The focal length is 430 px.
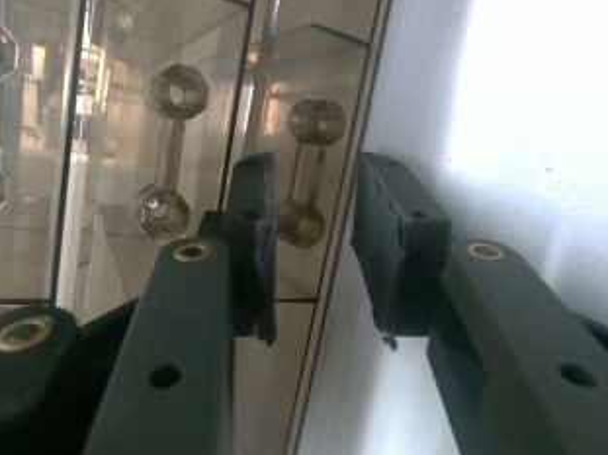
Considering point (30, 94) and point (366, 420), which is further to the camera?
point (366, 420)

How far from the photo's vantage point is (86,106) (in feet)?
0.267

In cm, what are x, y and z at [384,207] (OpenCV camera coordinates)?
(1.4, -0.4, 7.8)

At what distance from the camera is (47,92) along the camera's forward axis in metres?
0.078

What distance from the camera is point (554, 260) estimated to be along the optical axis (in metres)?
0.072

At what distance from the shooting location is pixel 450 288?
0.064 metres

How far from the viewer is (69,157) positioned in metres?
0.082

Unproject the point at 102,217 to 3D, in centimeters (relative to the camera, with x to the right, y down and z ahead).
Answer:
(-4.2, -0.2, 8.8)

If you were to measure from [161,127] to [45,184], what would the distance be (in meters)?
0.025

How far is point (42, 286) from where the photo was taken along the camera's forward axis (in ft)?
0.278

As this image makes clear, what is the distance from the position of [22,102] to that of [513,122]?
0.090 metres

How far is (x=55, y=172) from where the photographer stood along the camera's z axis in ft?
0.266

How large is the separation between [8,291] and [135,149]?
38 millimetres

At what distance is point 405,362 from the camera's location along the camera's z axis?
98mm

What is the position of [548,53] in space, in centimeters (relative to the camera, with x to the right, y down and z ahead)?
(4.2, -3.0, 7.5)

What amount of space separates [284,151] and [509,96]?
0.048 meters

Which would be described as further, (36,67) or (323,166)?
(323,166)

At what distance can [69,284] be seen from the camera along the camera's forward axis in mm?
88

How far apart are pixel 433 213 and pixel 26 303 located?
0.081 meters

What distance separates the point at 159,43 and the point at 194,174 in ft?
0.090

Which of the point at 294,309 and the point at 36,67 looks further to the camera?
the point at 294,309
